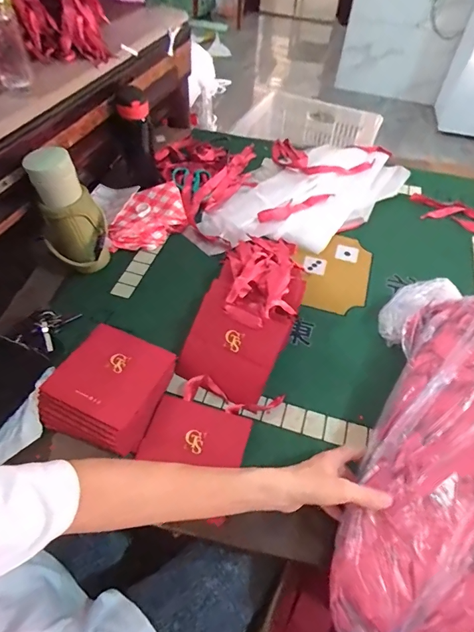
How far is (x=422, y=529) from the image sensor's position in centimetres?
40.2

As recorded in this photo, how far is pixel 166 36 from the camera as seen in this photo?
2.693ft

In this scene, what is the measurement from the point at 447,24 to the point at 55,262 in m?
2.183

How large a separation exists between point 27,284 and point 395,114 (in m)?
2.044

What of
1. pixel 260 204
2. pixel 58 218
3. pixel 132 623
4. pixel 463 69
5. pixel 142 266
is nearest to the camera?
pixel 132 623

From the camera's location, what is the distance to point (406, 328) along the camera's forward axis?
635 millimetres

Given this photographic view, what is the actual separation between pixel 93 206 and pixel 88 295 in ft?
0.556

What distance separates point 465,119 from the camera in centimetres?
193.9

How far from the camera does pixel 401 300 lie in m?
0.657

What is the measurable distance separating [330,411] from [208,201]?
50.9 cm

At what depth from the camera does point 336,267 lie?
77.0 cm

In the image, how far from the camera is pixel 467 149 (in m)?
1.981

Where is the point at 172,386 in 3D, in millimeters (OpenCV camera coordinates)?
(-99, 108, 600)

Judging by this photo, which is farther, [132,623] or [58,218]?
[58,218]

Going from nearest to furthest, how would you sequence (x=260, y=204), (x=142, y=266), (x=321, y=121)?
(x=142, y=266), (x=260, y=204), (x=321, y=121)

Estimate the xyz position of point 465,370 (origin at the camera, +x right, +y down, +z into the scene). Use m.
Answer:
(0.290, 0.069, 0.490)

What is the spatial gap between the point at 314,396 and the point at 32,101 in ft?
2.142

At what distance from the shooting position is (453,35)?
187.5cm

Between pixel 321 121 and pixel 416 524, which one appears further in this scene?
pixel 321 121

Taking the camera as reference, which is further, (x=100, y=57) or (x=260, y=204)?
(x=260, y=204)

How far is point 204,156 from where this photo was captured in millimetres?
931

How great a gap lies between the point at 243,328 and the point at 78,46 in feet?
1.957

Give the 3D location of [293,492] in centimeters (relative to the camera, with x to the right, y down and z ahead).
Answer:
(5.9, 18.5, 40.6)
